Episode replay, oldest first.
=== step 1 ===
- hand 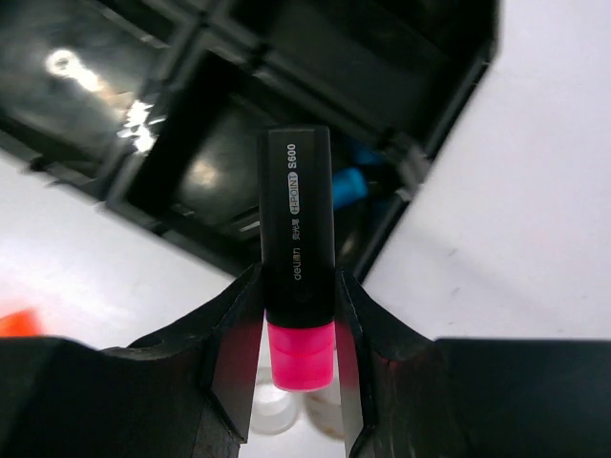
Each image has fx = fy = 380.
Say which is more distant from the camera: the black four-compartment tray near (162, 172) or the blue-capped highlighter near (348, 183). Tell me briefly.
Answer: The blue-capped highlighter.
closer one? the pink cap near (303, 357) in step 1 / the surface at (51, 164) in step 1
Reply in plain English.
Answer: The pink cap near (303, 357) in step 1, by the look of it.
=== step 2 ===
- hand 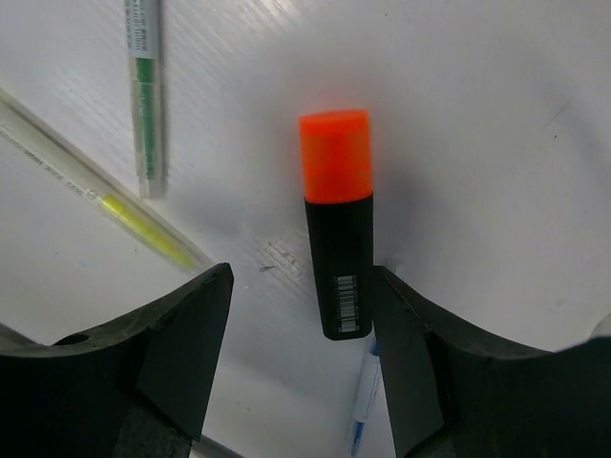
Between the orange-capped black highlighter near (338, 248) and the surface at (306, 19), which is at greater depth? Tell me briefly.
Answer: Looks like the orange-capped black highlighter near (338, 248).
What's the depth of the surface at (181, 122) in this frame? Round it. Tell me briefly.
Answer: 0.15 metres from the camera.
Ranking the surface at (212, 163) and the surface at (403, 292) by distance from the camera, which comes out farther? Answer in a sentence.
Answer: The surface at (212, 163) is the farther one.
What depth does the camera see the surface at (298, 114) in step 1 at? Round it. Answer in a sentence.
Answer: I'd estimate 0.24 metres.
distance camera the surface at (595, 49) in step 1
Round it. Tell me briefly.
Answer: 0.34 metres, roughly.
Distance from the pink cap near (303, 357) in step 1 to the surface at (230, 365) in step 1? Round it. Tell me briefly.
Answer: Somewhere around 0.06 metres.
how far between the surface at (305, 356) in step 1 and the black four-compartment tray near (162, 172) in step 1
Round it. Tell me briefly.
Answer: approx 0.17 metres
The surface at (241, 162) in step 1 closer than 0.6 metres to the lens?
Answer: Yes
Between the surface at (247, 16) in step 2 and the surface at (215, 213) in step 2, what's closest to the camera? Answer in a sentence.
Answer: It looks like the surface at (247, 16) in step 2 is nearer.
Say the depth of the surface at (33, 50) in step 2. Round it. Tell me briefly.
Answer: 0.13 metres from the camera.
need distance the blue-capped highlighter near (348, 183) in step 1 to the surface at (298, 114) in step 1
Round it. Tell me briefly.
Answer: Just about 0.07 metres.
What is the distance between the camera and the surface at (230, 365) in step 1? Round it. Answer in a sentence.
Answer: The camera is 0.08 metres from the surface at (230, 365) in step 1.
